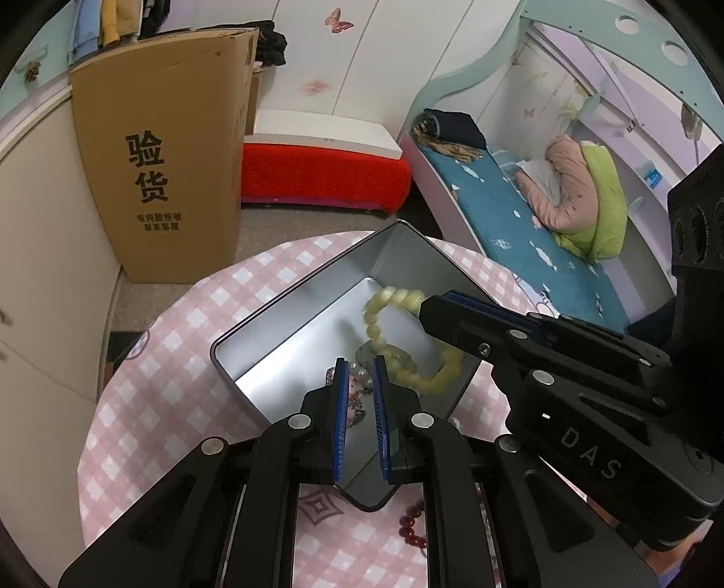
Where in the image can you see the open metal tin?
(290, 326)

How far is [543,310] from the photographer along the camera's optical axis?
295 mm

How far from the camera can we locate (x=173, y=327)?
16.2cm

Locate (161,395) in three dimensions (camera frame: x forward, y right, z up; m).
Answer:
(0.137, -0.124, -0.059)

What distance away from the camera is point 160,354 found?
0.150 metres

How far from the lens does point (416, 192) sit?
1.458 meters

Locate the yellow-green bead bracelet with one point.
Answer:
[407, 344]

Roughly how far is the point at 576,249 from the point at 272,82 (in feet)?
5.552

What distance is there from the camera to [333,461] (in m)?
0.069

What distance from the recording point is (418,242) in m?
0.182

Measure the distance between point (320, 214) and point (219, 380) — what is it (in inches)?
47.98

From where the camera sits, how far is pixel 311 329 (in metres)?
0.193

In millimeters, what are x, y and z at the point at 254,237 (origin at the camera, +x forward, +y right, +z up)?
(1107, -433, 270)

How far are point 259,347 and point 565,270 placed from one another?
4.359 feet

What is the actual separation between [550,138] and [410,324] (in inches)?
82.03

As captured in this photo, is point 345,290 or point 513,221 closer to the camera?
point 345,290

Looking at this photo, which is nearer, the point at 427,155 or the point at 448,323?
the point at 448,323

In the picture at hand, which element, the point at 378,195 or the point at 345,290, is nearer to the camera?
the point at 345,290

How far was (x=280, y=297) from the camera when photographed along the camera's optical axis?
0.123 meters
